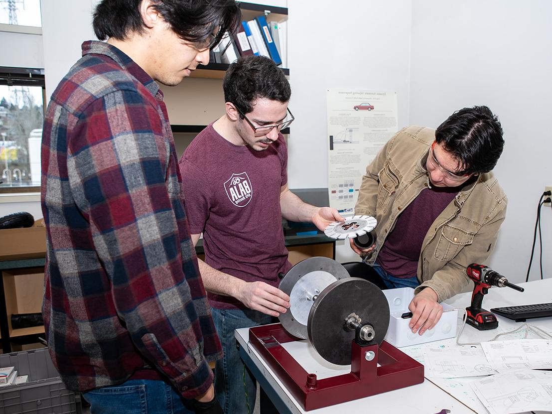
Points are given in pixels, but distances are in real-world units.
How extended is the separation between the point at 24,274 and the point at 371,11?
311 centimetres

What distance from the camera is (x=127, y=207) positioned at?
680 millimetres

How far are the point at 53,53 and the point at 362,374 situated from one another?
2.35 metres

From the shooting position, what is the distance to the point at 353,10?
306 cm

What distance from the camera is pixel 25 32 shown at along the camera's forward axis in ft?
9.43

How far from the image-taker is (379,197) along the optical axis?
1.90 metres

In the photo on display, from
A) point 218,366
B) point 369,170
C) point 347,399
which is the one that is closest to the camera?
point 347,399

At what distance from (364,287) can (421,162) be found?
0.85 m

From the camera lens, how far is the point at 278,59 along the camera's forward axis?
257 cm

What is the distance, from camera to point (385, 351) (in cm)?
117

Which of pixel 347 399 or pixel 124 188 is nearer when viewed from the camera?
pixel 124 188

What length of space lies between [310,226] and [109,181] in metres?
2.02

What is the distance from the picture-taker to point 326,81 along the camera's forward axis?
3.04m

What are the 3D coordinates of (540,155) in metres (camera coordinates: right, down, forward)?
(1.45, -0.28, 2.16)

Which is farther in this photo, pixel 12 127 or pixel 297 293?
pixel 12 127

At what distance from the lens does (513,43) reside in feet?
7.56

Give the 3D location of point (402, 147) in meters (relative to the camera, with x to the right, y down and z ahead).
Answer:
(0.60, -0.28, 1.86)

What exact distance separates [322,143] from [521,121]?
1329mm

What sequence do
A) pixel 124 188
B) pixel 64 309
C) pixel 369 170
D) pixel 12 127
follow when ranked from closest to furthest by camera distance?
1. pixel 124 188
2. pixel 64 309
3. pixel 369 170
4. pixel 12 127

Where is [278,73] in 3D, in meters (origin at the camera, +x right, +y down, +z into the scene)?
(0.01, -0.47, 1.38)

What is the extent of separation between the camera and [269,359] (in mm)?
1178

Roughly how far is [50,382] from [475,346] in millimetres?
1765

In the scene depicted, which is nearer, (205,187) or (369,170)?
(205,187)
